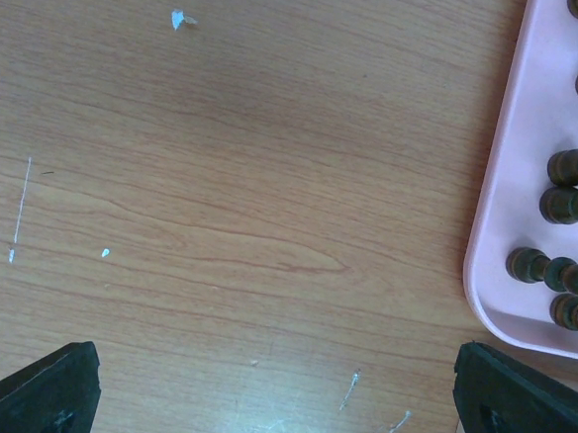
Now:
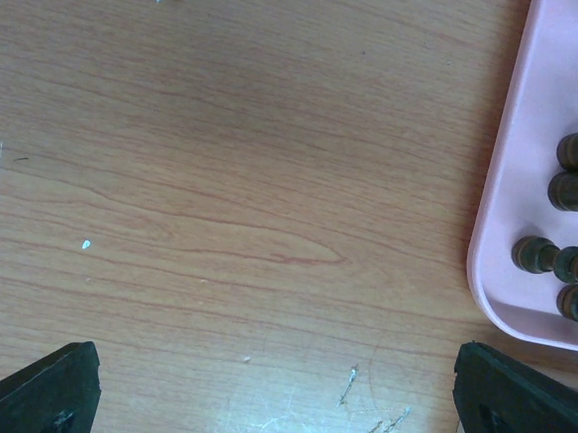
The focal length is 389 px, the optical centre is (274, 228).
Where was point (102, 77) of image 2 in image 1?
[123, 98]
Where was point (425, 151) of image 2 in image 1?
[422, 167]
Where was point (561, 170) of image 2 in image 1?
[552, 185]
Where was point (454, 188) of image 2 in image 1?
[451, 201]
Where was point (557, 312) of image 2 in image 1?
[550, 320]
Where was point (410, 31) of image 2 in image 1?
[408, 56]
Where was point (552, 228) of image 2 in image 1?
[544, 240]
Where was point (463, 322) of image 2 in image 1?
[460, 329]
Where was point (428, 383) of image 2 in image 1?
[427, 387]
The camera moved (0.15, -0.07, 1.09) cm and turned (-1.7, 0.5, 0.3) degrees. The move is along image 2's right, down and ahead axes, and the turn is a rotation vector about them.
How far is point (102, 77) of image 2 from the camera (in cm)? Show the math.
Same point in image 1: (123, 98)
Lens distortion: small
Without the rotation = (123, 98) rotated by (1.7, -0.5, -0.3) degrees = (117, 85)
Disparity in x = 117 - 102 = 15 px
Pixels from centre = 117 - 274 = -157 px
Depth = (focal length * move right - pixels from centre * move ahead) / disparity = (389 * 0.15 - (-157) * 1.09) / 15 = (58.35 - (-171.13)) / 15 = 229.48 / 15 = 15.3 cm
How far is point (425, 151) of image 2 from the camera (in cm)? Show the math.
Same point in image 1: (422, 167)
Lens distortion: small
Without the rotation = (422, 167) rotated by (1.7, -0.5, -0.3) degrees = (419, 155)
Disparity in x = 419 - 425 = -6 px, too small to triangulate
Depth ~ 16.7 cm
